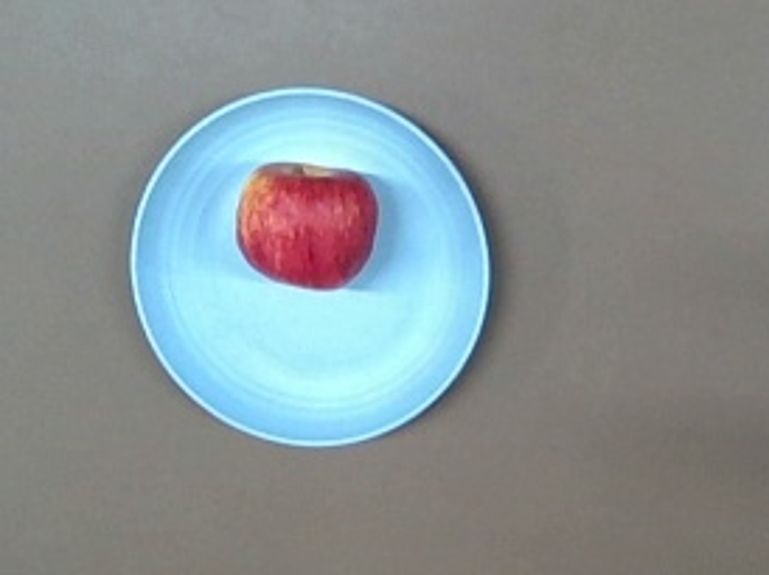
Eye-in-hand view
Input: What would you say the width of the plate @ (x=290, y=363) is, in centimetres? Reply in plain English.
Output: Somewhere near 19.9 cm.
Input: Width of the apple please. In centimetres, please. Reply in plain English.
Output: About 7.0 cm across.
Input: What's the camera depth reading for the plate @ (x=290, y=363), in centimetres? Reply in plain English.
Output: I'd say 62.6 cm.
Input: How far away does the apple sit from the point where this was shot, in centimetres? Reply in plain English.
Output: Looks like 54.6 cm.
